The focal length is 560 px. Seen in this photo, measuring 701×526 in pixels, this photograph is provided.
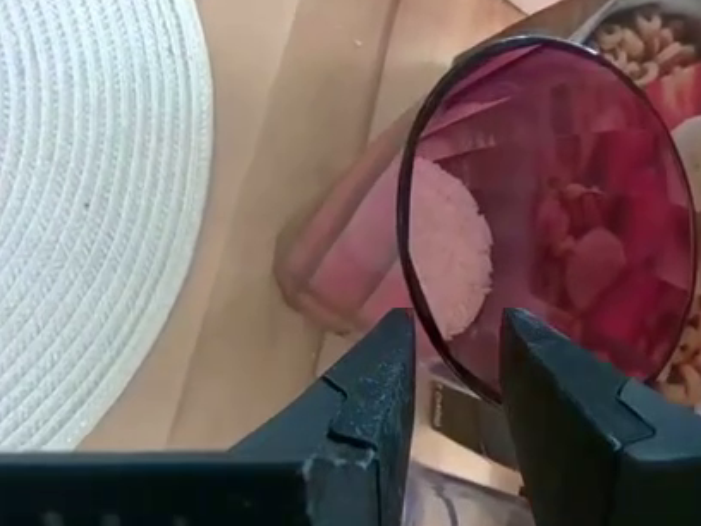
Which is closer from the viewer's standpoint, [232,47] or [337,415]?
[337,415]

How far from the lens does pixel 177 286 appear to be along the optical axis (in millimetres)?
250

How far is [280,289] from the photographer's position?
268mm

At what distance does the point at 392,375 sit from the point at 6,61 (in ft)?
0.746

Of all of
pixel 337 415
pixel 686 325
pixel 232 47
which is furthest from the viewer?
pixel 232 47

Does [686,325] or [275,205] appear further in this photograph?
[275,205]

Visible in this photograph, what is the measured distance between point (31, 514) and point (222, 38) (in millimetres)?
259

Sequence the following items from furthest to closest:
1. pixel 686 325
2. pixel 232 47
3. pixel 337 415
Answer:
pixel 232 47
pixel 686 325
pixel 337 415

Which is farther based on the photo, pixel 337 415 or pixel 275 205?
pixel 275 205

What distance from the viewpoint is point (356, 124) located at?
288 mm

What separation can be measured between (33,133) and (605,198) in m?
0.223

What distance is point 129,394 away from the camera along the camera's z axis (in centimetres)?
24.2

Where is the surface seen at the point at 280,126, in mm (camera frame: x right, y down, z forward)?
(-33, -66, 273)

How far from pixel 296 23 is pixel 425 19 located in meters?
0.077

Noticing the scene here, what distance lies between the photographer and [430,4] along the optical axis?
311mm

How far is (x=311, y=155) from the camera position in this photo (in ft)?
0.912

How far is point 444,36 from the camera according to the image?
31.3 cm

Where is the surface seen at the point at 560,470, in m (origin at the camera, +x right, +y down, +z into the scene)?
(0.030, 0.029, 0.077)

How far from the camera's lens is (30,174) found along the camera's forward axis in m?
0.232

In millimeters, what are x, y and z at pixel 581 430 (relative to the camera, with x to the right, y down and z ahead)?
(29, 21, 68)

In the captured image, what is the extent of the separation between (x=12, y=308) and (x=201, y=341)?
0.071 m

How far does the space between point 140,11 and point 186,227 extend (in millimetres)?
96

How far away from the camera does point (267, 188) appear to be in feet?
0.881
